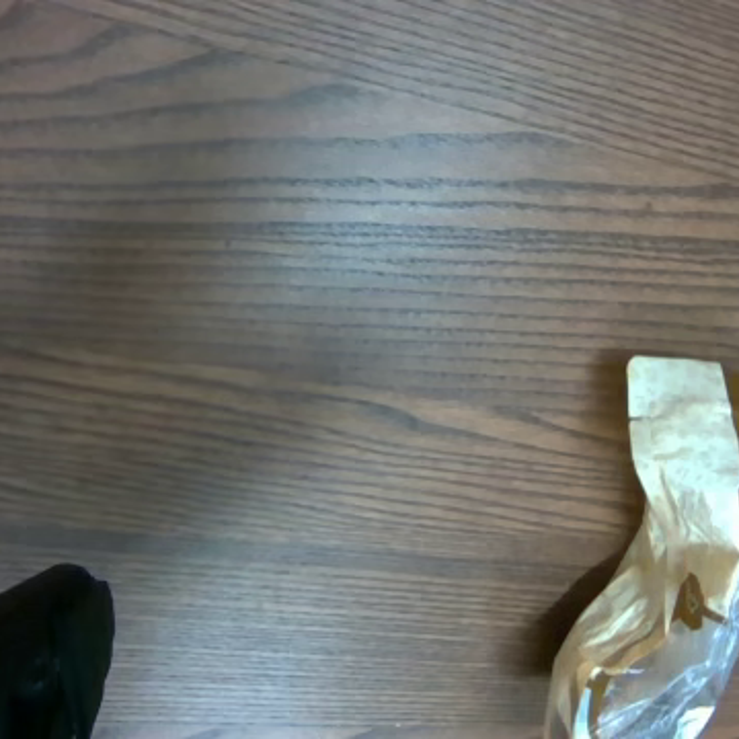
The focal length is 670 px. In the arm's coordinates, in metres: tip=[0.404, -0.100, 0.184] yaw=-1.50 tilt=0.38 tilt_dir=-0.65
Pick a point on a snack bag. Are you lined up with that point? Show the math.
Snack bag: at (698, 536)
Going straight down, the gripper lands at: (302, 375)
Offset right in the image ≈ 0.161 m
Offset up in the image ≈ -0.067 m
Image right, in the arm's axes = (cos(yaw), sin(yaw)) = (cos(-1.50), sin(-1.50)) = (0.071, -0.997)
Image up, in the arm's axes = (-sin(yaw), cos(yaw)) = (0.997, 0.071)
Move = offset right × image right + offset up × image up = 0.161 × (0.071, -0.997) + (-0.067) × (0.997, 0.071) = (-0.055, -0.165) m
New position = tip + move = (0.404, -0.100) + (-0.055, -0.165) = (0.349, -0.265) m
Distance to move = √((-0.055)² + (-0.165)²) = 0.174 m
Lined up (within 0.02 m)? 0.174 ≥ 0.02, so no
